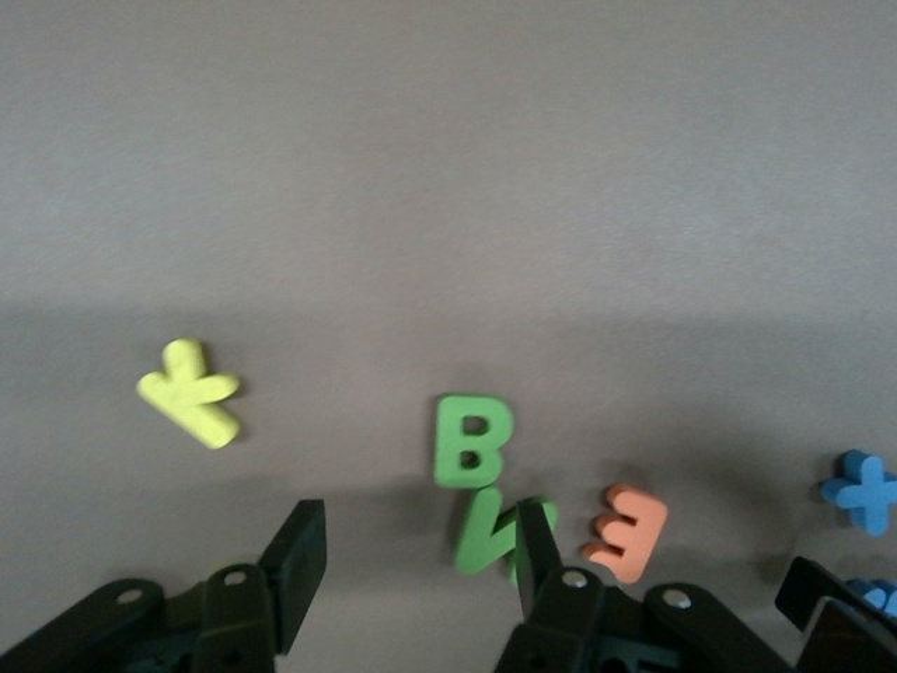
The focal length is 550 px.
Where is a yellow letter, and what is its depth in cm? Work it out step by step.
Location: (189, 393)
Edges: (176, 424), (214, 374)
Apparent span = √((214 − 176)² + (424 − 374)²) = 63 px
Physical span ≈ 2.1 cm
Depth = focal length × physical span / apparent span = 550 × 2.1 / 63 = 18.3 cm
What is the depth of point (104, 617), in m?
0.099
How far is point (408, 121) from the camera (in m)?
0.176
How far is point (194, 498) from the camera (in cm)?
18.4
